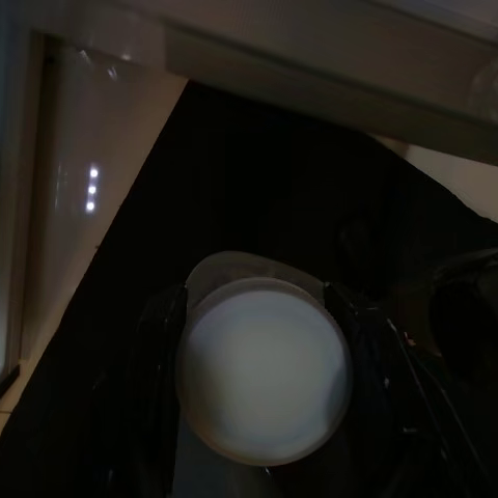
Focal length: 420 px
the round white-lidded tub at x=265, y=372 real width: 3.6 centimeters
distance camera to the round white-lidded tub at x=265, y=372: 8.4 centimeters
